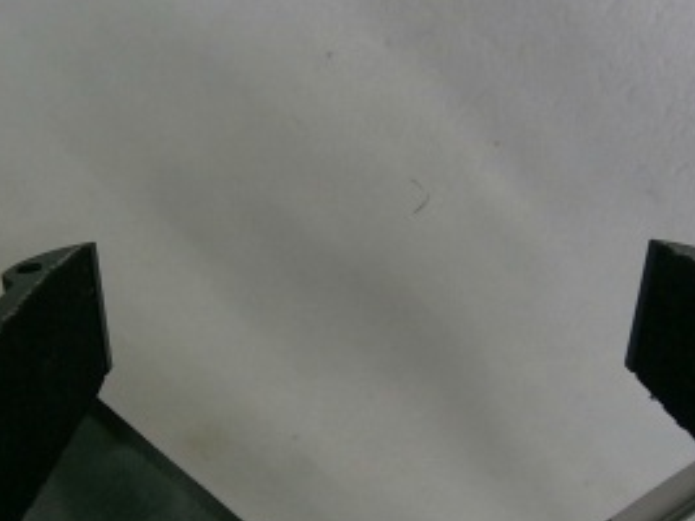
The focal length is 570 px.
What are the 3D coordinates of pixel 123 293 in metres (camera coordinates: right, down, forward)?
(-0.053, 0.008, 0.130)

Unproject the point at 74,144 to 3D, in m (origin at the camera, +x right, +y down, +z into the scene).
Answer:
(-0.061, -0.026, 0.121)

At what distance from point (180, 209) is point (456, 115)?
0.212 feet

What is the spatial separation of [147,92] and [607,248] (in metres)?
0.109

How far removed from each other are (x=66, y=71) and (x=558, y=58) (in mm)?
105

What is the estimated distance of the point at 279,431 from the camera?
0.141m

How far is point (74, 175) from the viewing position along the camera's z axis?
0.403 feet

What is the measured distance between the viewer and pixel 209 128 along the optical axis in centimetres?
12.2

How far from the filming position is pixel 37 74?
11.7 centimetres

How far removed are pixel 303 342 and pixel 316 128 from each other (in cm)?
5.0

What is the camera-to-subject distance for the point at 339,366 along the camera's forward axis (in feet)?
0.451

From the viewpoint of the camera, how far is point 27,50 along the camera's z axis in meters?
0.116

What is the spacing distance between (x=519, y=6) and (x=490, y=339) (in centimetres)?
7.4

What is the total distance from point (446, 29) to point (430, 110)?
0.66 inches

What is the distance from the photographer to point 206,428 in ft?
0.461

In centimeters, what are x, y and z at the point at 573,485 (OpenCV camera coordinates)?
(5.7, 5.7, 14.8)

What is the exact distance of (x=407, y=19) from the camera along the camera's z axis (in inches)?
4.64

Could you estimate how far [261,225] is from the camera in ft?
0.419
